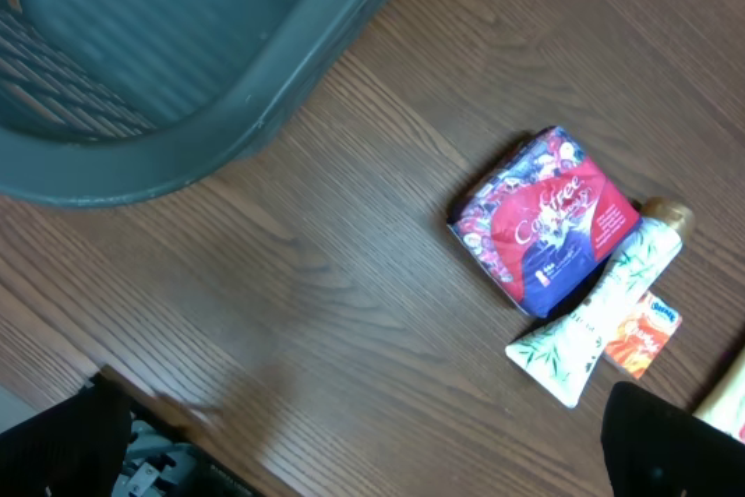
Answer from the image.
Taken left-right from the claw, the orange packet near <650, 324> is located 27.6 cm right.
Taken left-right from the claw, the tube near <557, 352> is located 17.7 cm right.
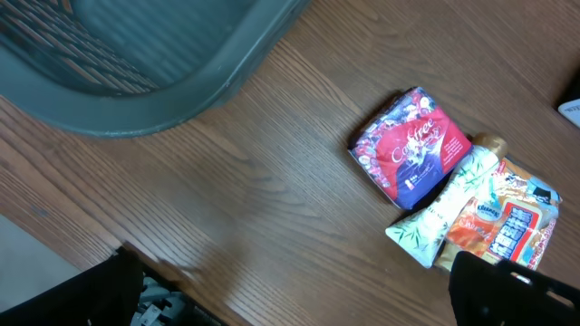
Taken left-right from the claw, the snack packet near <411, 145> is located 15.7 cm right.
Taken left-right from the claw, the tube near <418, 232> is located 17.6 cm right.
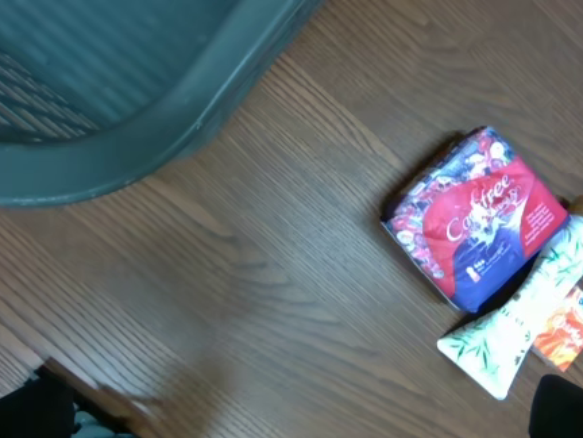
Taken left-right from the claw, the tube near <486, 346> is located 17.6 cm right.
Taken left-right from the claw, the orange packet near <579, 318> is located 27.8 cm right.
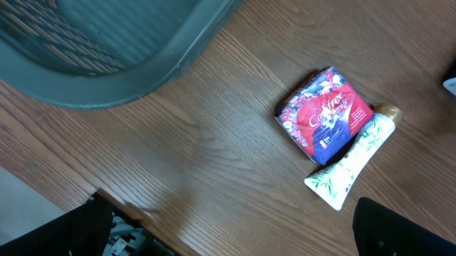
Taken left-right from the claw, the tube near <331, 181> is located 17.8 cm right.
